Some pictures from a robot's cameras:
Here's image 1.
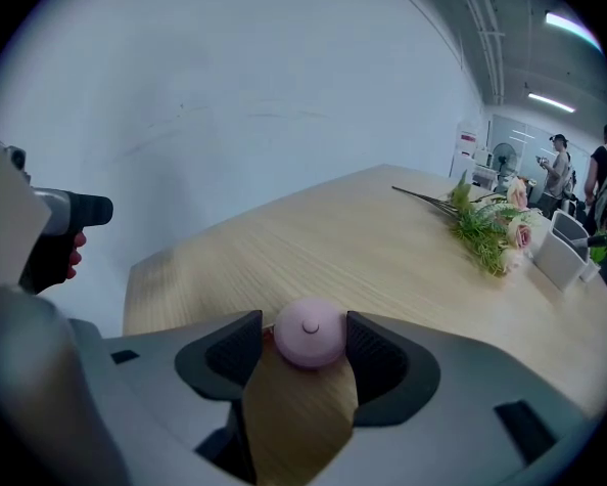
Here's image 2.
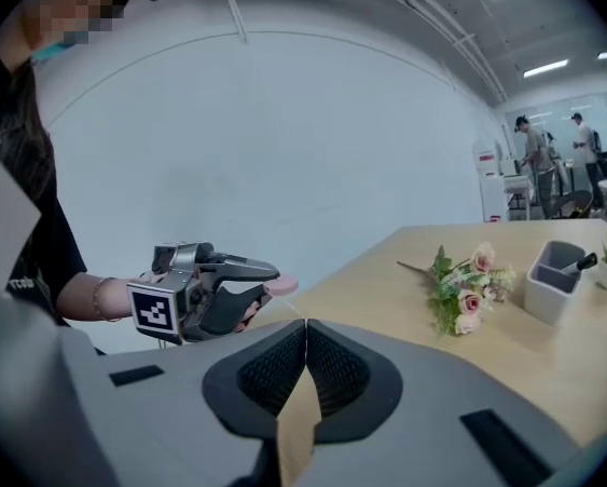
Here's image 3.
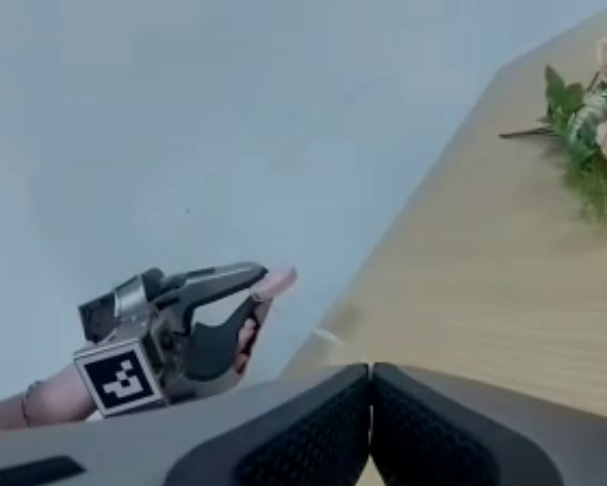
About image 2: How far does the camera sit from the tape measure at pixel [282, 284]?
22.0 cm

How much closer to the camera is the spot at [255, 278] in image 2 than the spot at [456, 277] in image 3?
9.9 cm

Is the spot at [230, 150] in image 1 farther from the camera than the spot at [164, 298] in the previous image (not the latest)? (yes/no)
yes

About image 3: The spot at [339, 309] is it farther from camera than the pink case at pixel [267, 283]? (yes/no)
yes

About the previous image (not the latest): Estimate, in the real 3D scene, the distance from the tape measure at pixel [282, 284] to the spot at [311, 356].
13.1 cm

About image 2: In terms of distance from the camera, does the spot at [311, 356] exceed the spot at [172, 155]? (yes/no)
no

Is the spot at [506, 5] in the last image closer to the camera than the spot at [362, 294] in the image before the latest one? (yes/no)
no

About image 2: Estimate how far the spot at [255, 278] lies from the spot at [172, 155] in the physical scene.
70.5 cm

